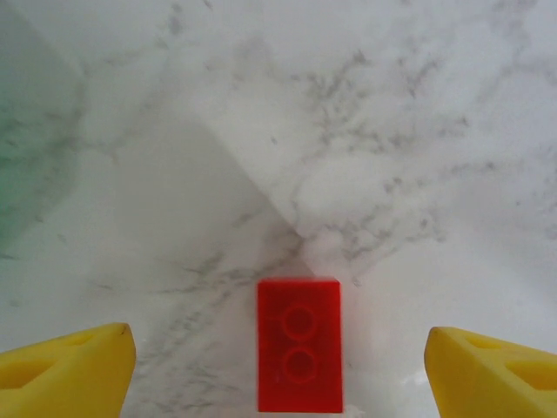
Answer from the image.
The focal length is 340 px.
How long is a straight line from the fingertips to the small red two-stud plastic brick, in metres? No need to be exact. 0.04
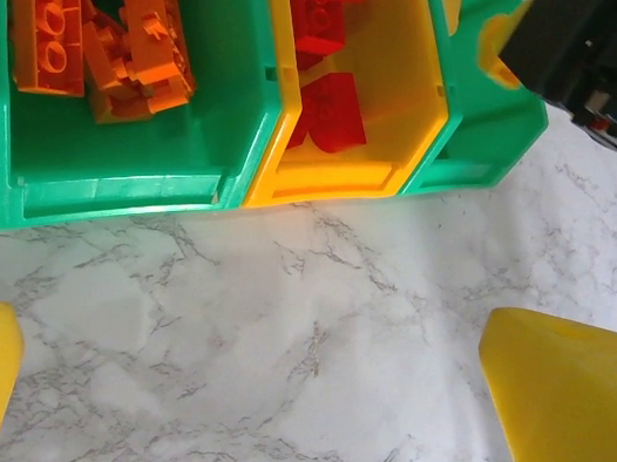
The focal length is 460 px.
How long is a straight line from the fingertips to the red bricks seen at (336, 47), in metres? No need to be exact. 0.22
